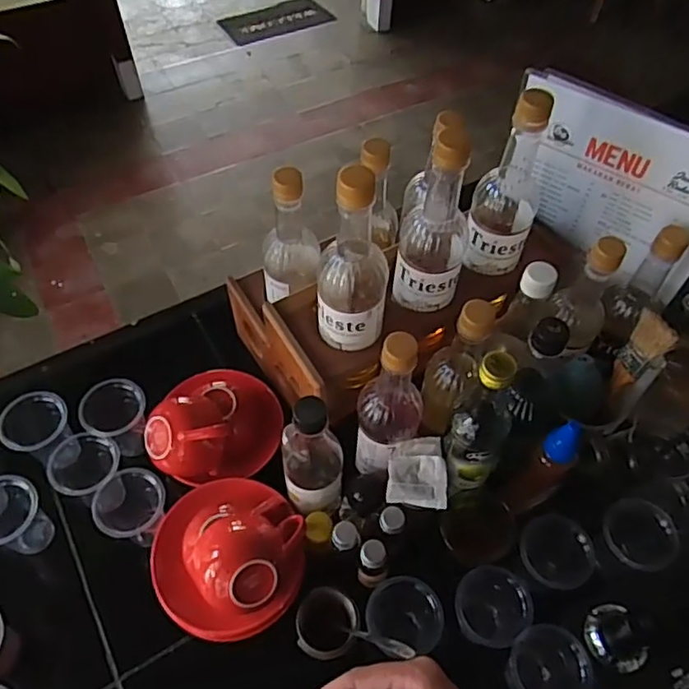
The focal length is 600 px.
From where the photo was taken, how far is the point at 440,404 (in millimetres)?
619

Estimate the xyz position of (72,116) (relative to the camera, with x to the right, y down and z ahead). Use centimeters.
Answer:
(-106.9, -89.8, 236.6)

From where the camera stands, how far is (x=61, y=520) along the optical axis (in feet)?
2.31

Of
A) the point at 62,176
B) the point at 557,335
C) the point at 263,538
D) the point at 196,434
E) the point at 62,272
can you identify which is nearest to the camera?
the point at 557,335

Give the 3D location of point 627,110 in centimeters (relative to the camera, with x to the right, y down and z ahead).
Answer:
(25.9, -21.4, 55.0)

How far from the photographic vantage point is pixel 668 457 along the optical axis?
70.4cm

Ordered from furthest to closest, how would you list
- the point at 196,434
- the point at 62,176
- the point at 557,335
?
the point at 62,176, the point at 196,434, the point at 557,335

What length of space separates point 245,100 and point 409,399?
2148mm

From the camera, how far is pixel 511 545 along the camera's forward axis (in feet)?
1.99

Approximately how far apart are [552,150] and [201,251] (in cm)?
153.2

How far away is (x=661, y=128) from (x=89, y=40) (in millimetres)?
2307

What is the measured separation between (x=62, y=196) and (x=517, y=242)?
6.360 ft

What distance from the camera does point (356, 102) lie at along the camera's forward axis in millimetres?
2365

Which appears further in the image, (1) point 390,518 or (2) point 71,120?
(2) point 71,120

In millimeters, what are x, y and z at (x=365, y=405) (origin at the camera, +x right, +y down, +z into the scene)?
(21, 61, 597)

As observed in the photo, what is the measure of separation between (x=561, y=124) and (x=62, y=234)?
184.3cm

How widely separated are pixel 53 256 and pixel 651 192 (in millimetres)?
1888

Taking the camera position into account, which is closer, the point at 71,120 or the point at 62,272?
the point at 62,272

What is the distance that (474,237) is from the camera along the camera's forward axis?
0.63 metres

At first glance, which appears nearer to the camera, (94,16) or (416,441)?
(416,441)

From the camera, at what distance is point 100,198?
6.971 ft

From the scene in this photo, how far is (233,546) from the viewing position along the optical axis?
0.59 metres

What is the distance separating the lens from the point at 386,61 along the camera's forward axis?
98.21 inches
